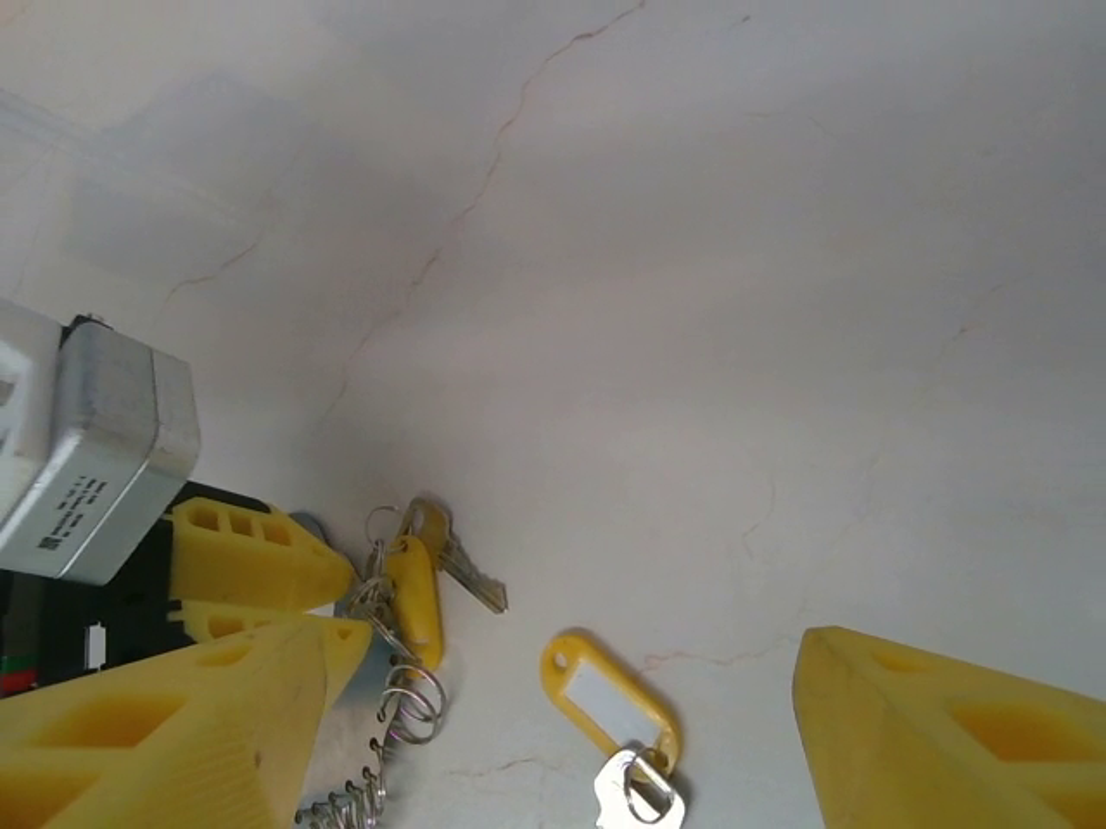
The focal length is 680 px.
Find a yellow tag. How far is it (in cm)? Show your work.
Pixel: (597, 691)
Edge pixels: (547, 645), (672, 764)
Span in pixels = sqrt((672 - 547)**2 + (764 - 645)**2) = 173 px
Real span ~ 4.8 cm
Distance = focal length * real span / span in pixels = 680 * 4.8 / 173 = 18.9 cm
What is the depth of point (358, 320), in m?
0.281
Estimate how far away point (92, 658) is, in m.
0.159
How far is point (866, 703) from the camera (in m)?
0.074
